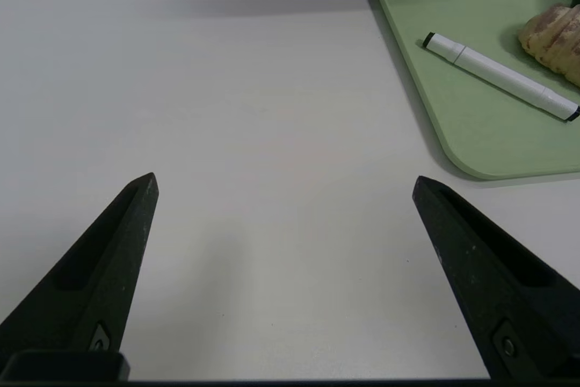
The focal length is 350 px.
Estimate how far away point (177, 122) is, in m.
0.30
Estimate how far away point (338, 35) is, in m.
0.35
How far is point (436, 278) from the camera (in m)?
0.24
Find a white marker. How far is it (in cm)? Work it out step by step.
Pixel: (458, 54)
Edge pixels: (426, 38), (578, 115)
Apparent size = sqrt((578 - 426)^2 + (115 - 38)^2) = 170 px
Physical size ≈ 14.8 cm
Depth = focal length * physical size / apparent size = 350 * 14.8 / 170 = 30.5 cm
